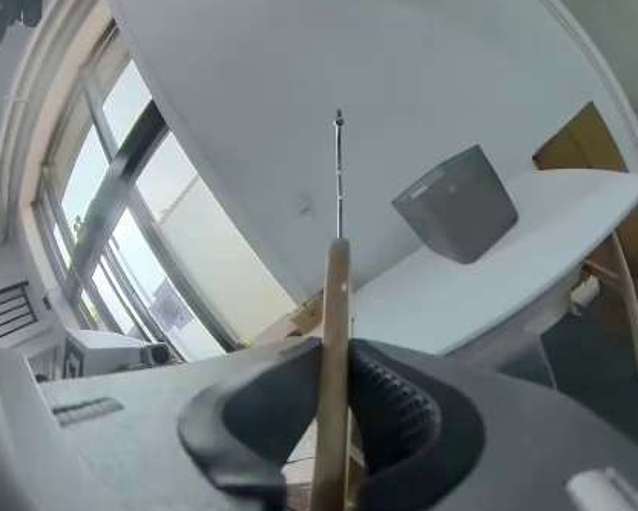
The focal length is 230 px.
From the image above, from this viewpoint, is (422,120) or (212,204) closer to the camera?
(422,120)

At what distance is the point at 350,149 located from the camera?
1024 mm

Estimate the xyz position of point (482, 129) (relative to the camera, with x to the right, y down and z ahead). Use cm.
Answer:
(78.4, -58.7, 85.5)

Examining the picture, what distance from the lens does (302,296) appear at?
49.31 inches

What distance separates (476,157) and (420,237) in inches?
14.42

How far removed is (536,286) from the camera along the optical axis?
0.325m

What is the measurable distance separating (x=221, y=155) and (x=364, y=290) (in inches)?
41.05

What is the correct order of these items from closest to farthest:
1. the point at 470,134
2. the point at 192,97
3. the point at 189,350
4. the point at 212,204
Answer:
the point at 470,134 < the point at 192,97 < the point at 212,204 < the point at 189,350

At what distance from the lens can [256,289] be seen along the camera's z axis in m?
1.736

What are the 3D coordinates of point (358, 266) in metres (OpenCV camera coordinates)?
(0.196, 0.056, 1.158)

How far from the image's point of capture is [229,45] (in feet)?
3.275

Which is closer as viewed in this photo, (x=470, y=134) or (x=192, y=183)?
(x=470, y=134)

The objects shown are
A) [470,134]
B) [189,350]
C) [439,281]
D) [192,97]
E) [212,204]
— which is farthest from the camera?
[189,350]

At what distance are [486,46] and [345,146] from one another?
37.19 inches

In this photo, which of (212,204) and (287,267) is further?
(212,204)

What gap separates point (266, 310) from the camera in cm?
176.7

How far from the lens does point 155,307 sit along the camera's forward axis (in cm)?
208.6

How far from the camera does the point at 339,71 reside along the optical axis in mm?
929

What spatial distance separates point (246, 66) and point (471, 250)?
1403 millimetres

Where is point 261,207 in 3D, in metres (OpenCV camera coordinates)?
(-0.308, -0.248, 1.200)

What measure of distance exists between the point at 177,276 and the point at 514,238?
2201mm

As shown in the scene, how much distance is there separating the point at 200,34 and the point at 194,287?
1.893 m

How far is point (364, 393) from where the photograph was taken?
0.097m
